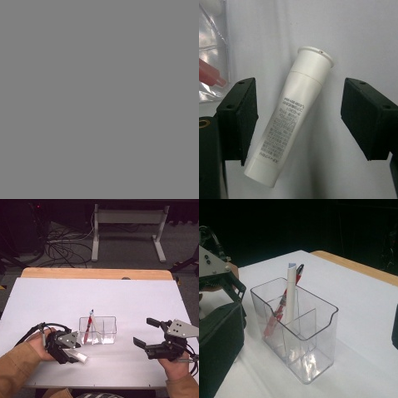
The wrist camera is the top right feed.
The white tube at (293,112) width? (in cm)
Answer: 1.9 centimetres.
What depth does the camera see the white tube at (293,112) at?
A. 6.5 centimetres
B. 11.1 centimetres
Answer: B
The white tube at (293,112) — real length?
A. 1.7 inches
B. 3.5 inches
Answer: B
